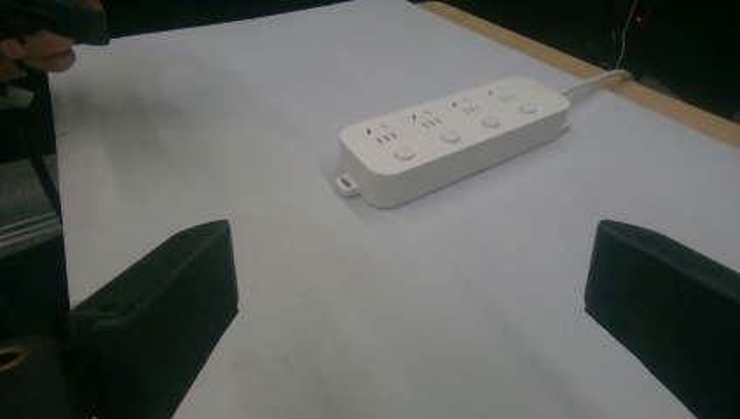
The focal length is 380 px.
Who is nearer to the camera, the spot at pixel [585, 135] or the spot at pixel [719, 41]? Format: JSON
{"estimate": "spot at pixel [585, 135]"}
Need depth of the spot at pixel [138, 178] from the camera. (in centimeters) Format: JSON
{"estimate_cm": 28.3}
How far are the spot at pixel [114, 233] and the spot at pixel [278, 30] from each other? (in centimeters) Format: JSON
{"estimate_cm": 37.0}
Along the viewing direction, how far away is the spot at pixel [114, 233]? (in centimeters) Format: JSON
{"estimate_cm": 24.5}
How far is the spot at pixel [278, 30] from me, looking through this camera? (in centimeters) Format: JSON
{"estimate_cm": 50.7}
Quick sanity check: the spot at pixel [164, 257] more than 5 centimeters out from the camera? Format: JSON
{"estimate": true}
